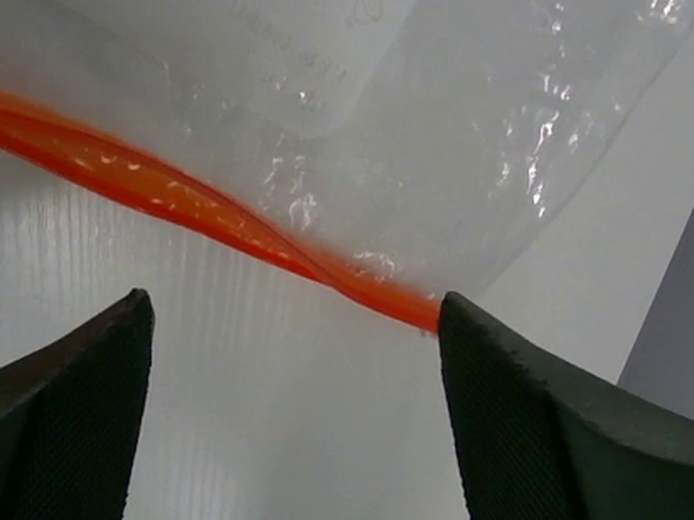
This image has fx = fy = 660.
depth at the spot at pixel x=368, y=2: 8.6 inches
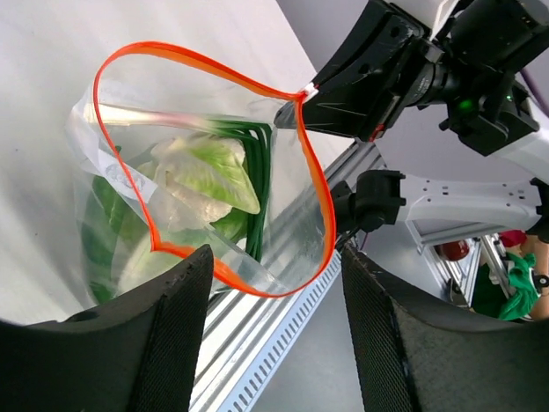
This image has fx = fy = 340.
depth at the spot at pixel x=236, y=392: 16.5 inches
